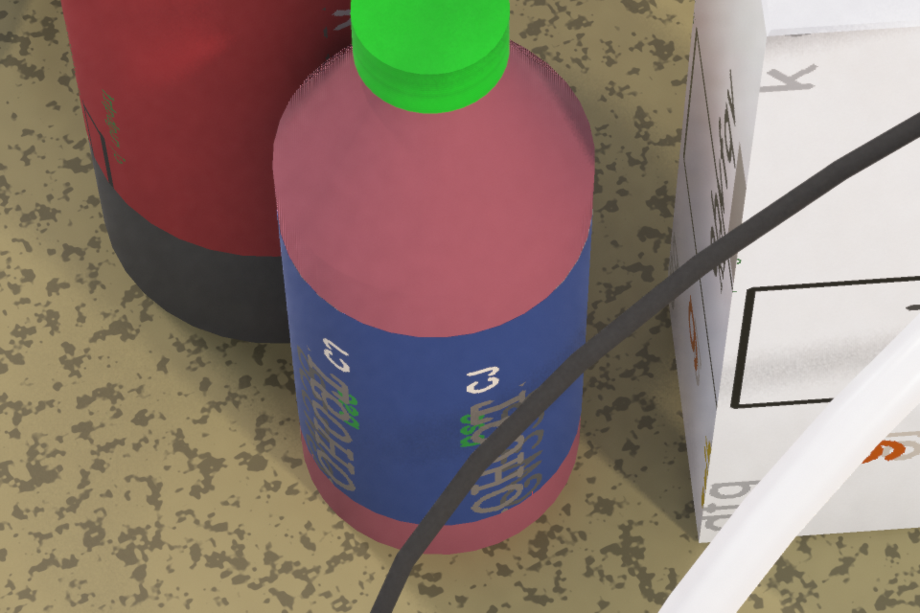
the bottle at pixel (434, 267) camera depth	24.4 inches.
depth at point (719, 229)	25.2 inches.
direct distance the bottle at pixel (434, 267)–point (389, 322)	0.8 inches.
